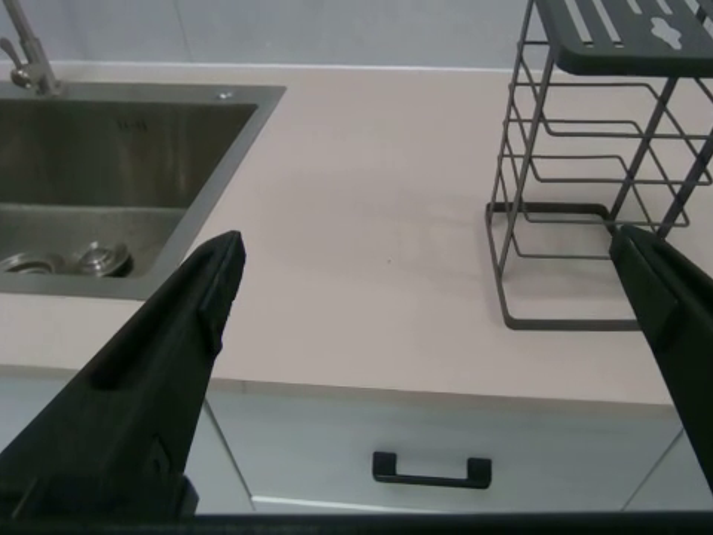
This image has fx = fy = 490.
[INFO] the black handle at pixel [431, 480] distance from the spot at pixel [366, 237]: 22cm
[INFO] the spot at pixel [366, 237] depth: 45cm
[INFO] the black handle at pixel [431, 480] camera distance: 42cm
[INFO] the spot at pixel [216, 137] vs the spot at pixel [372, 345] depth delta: 34cm
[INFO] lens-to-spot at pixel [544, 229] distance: 44cm
